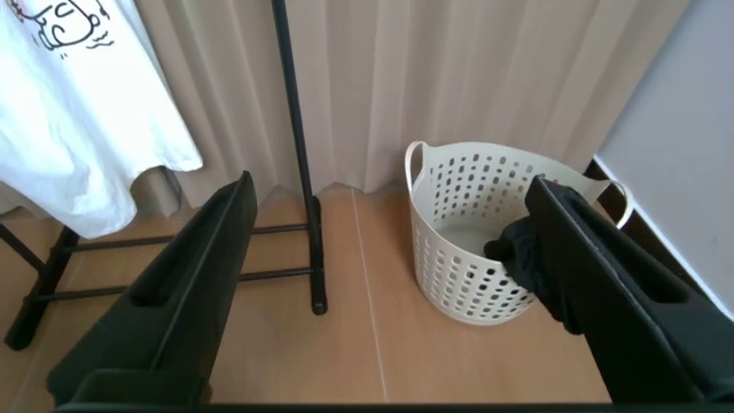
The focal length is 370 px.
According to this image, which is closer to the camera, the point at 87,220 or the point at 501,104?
the point at 87,220

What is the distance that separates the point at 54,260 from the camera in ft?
3.49

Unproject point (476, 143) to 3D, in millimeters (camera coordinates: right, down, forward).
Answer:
(294, -168, 968)

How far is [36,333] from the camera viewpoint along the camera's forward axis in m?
0.94

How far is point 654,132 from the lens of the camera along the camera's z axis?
1.06 m

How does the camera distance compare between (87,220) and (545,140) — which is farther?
(545,140)

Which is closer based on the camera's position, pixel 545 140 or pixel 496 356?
pixel 496 356

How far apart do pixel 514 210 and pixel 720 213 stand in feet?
1.60

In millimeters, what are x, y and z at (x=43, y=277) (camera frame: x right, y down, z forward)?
(-905, 195, 1023)

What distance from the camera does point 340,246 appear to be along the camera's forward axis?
45.50 inches

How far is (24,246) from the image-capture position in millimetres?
1029

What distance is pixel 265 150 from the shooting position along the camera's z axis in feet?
3.72

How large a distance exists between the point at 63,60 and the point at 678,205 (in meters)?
1.47

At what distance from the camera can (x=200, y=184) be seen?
1.15 meters

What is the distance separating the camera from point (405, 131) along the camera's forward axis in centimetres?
112.2

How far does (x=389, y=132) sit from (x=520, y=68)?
40.2 cm

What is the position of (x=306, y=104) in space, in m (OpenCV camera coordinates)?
(-0.155, -0.276, 0.990)

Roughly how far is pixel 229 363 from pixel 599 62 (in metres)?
1.29

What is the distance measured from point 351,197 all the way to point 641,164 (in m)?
0.91

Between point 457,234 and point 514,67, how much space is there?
512 millimetres

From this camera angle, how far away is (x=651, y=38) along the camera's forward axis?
0.99 meters
